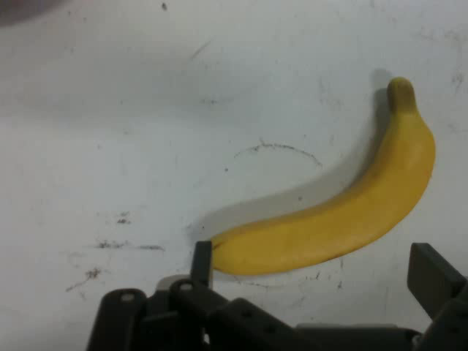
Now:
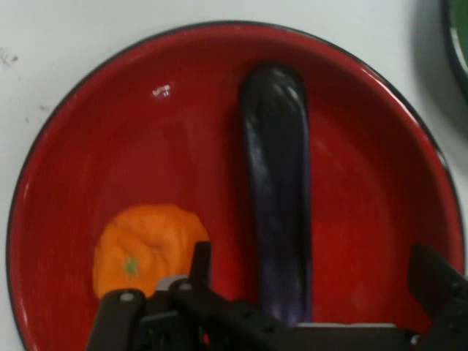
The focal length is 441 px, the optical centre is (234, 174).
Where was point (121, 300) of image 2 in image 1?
on the gripper
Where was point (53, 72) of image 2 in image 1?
out of view
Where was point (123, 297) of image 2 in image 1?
on the gripper
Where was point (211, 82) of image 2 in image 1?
out of view
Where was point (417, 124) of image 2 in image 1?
out of view
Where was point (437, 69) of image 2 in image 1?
out of view
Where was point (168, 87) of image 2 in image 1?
out of view
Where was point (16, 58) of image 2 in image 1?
out of view
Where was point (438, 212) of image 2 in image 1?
out of view
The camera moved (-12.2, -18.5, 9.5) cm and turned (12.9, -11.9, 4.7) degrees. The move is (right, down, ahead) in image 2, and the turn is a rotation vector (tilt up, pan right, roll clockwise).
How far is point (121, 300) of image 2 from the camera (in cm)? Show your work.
Match in image 1: it moves with the camera, so can't triangulate
Estimated depth ≈ 12.0 cm
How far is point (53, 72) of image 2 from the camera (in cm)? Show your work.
Match in image 1: out of view, so can't triangulate
Estimated depth ≈ 30.0 cm
